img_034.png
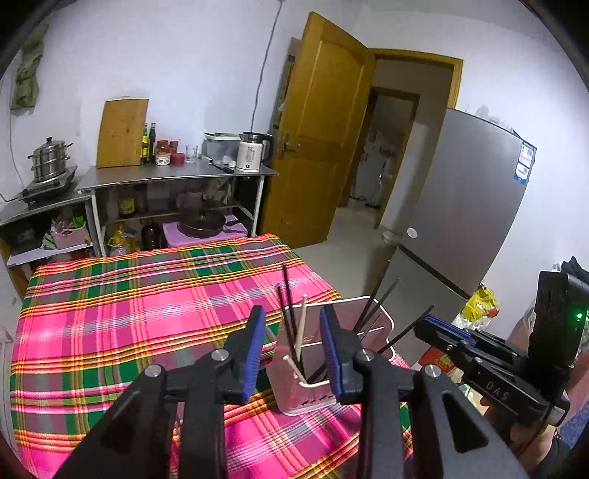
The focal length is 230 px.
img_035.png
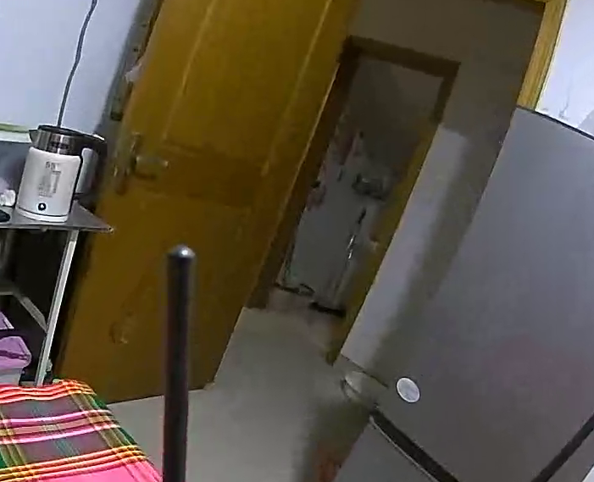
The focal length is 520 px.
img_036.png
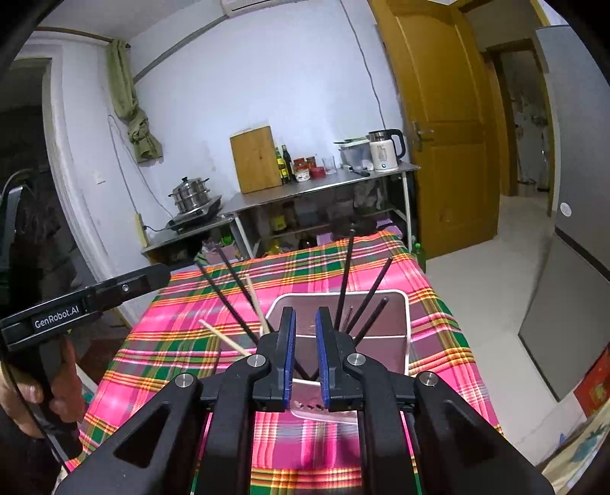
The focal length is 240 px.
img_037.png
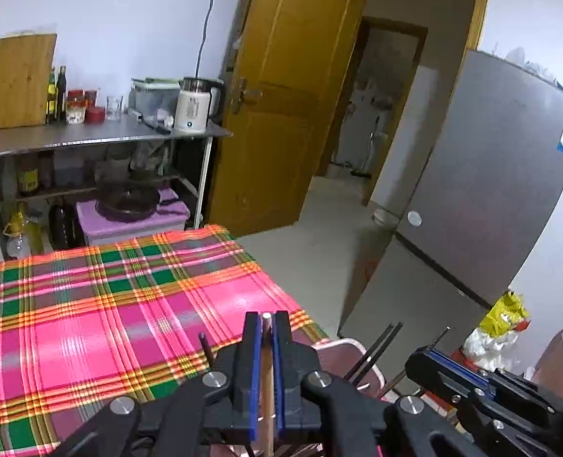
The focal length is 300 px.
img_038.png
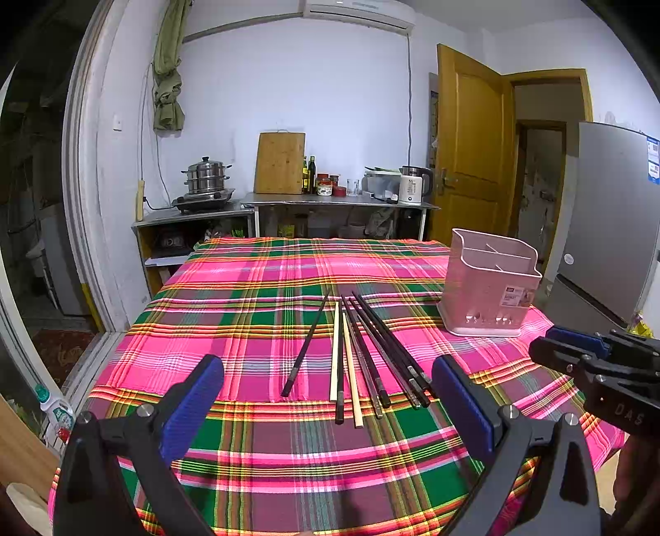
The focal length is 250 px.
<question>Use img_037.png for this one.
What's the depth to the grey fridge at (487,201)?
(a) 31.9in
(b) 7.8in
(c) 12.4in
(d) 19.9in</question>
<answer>a</answer>
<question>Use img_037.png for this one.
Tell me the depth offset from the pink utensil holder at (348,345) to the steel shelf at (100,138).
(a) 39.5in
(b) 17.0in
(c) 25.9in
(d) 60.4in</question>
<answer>c</answer>
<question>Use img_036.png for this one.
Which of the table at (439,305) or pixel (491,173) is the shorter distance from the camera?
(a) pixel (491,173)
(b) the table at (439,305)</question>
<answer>b</answer>
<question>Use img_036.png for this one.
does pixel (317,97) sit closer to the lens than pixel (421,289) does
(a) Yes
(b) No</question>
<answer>b</answer>
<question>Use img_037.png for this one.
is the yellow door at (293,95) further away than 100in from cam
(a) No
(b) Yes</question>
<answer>a</answer>
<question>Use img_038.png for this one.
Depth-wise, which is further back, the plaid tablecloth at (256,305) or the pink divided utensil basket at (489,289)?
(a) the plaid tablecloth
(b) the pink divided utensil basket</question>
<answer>a</answer>
